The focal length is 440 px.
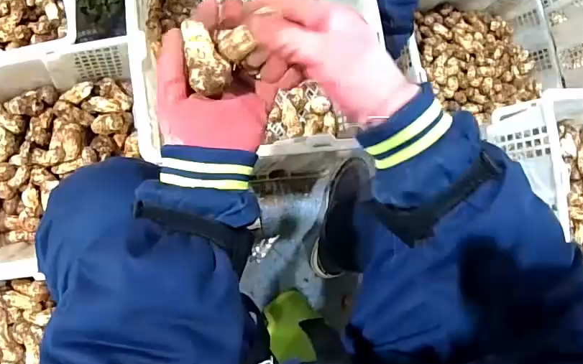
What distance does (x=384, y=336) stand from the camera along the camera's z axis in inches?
18.41

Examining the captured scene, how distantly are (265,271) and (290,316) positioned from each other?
110 mm

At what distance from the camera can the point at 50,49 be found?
636mm

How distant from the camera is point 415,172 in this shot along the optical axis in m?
0.30

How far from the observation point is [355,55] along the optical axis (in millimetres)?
302

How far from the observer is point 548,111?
50.3cm

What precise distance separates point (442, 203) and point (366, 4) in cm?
42.9

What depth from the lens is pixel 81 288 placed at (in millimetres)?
281

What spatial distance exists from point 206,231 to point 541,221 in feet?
0.83

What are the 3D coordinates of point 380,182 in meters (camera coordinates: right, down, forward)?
(0.068, 0.000, 0.334)

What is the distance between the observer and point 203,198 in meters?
0.32

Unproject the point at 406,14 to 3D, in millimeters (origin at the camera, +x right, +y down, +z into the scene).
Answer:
(219, -308, 760)

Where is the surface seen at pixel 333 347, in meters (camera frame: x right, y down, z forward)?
(0.045, 0.162, 0.416)

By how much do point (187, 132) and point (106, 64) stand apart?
52.3 cm

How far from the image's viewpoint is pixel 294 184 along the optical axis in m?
0.92

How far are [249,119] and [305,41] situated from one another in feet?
0.28

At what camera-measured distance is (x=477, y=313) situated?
12.19 inches

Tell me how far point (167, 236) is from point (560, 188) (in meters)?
0.49
